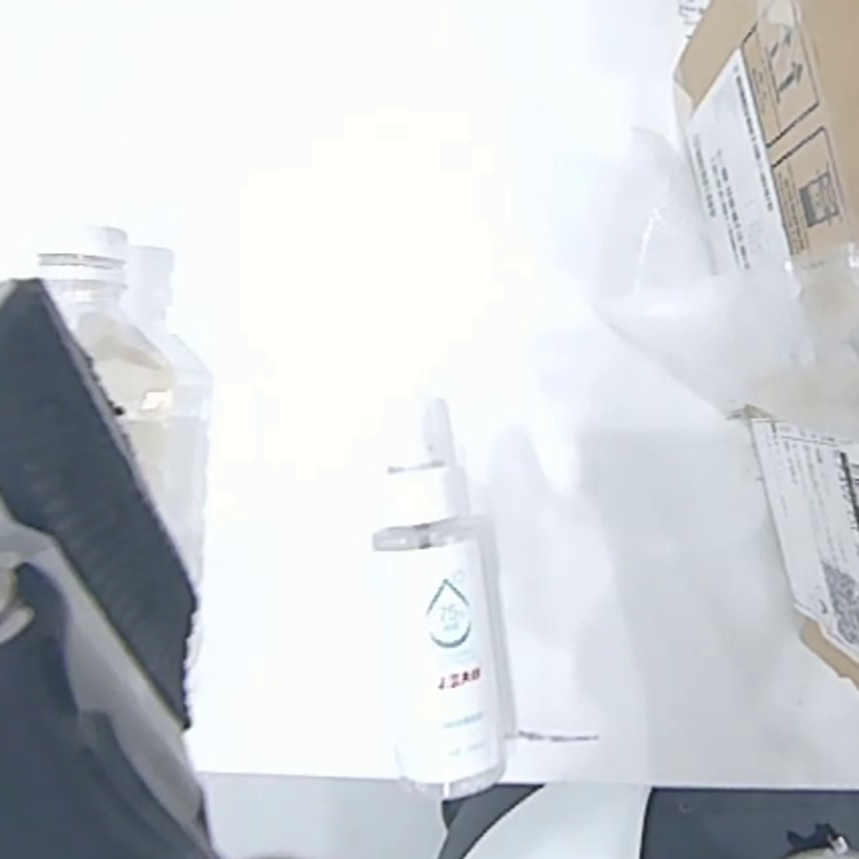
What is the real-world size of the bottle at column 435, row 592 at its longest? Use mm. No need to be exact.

137 millimeters.

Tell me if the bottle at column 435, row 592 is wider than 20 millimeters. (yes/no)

Yes.

